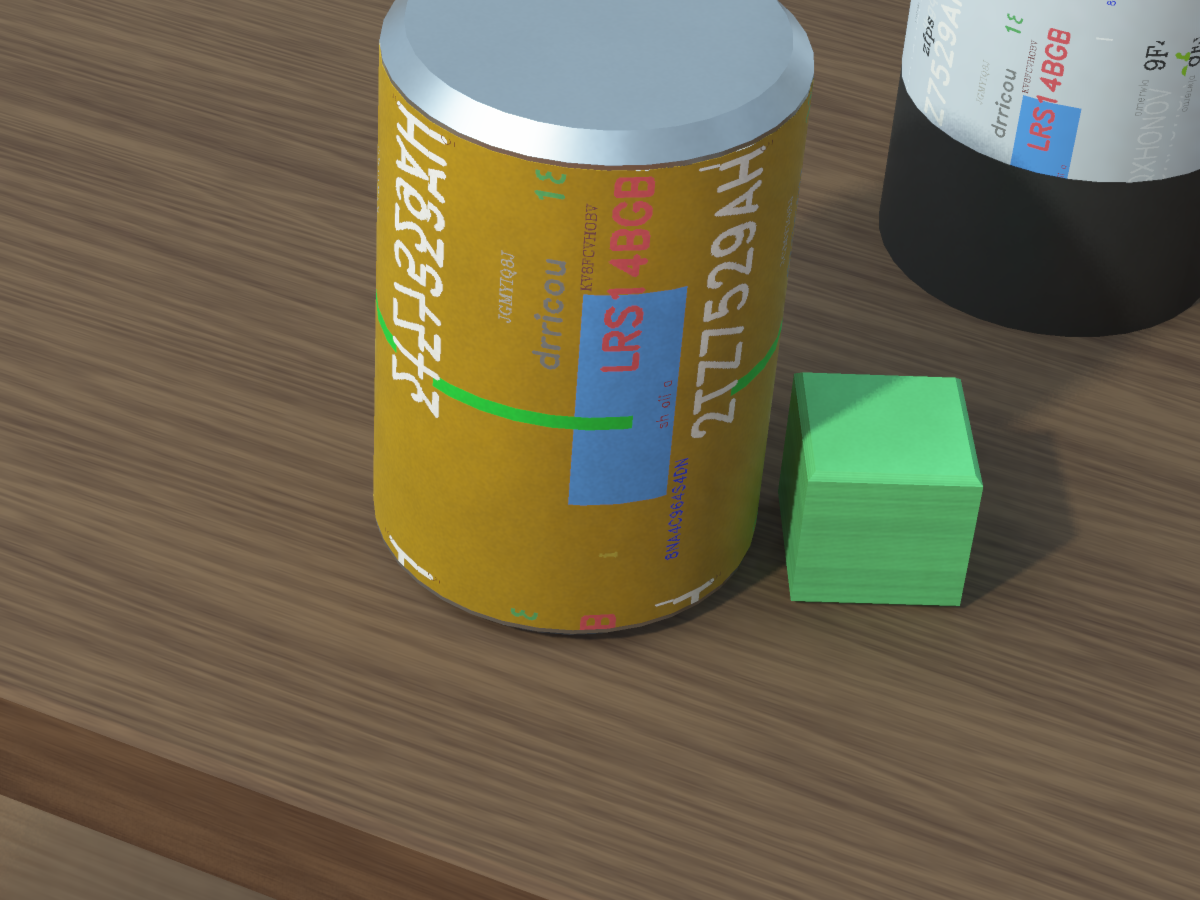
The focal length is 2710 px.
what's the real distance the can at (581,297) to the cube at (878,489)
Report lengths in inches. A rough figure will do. Estimated: 3 in.
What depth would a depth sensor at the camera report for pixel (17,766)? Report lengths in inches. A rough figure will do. 19 in or so.
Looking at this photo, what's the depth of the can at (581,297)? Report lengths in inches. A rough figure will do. Somewhere near 18 in.
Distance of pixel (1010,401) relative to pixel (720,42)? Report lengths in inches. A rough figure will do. 6 in or so.
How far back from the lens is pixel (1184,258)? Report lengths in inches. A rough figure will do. Close to 23 in.
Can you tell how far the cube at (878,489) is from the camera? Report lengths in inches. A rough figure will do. I'd estimate 19 in.
